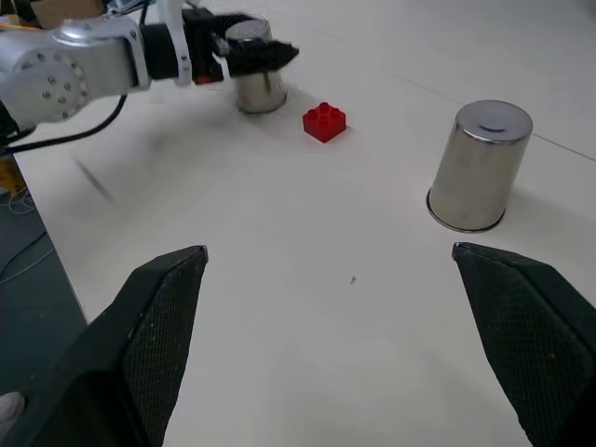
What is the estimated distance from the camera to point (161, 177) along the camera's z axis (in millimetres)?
351

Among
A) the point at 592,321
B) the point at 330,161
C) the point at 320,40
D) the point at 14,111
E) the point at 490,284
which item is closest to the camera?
the point at 592,321

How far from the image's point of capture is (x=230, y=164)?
0.351m

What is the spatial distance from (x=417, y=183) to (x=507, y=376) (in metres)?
0.250

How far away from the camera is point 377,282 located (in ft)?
0.837

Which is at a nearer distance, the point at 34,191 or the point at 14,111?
the point at 14,111

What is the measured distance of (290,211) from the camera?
1.002 feet

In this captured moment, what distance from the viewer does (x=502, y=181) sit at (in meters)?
0.243

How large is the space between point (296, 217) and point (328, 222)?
1.03 inches

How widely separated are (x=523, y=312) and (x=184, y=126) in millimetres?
383

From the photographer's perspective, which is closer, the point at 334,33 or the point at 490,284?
the point at 490,284

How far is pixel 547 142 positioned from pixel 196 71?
1.056 ft

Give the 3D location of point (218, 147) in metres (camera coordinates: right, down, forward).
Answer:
(-0.075, -0.076, 0.369)

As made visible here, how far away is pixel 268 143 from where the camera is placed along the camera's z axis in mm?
365

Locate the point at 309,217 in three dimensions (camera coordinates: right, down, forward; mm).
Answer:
(13, -5, 300)

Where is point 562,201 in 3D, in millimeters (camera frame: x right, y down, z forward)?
(208, -17, 281)

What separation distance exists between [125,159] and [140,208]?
0.076m

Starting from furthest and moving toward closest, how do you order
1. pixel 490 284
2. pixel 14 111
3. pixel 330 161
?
pixel 330 161
pixel 14 111
pixel 490 284

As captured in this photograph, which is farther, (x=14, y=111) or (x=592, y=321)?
(x=14, y=111)

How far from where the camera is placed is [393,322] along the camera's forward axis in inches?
9.11

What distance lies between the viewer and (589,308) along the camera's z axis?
0.065m

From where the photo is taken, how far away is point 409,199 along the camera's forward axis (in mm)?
300

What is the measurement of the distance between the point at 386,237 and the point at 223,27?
0.790ft
